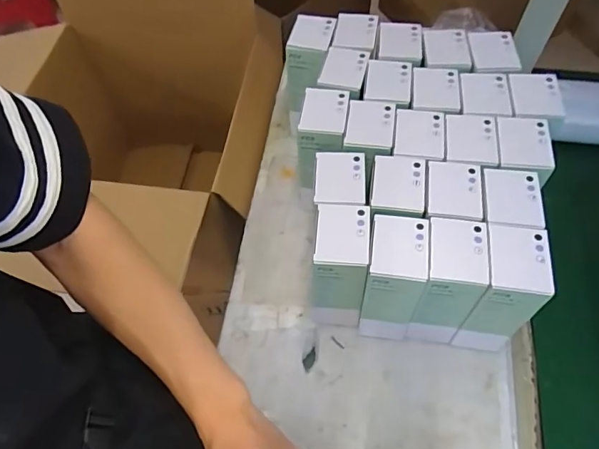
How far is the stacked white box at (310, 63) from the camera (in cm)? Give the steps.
Endpoints: (325, 16), (291, 111)
Actual span: about 16.3 cm
Span in pixels = sqrt((325 - 291)^2 + (111 - 16)^2) = 101 px
Focal length: about 460 px
Distance from the camera = focal length * actual span / span in pixels = 460 * 16.3 / 101 = 74.2 cm
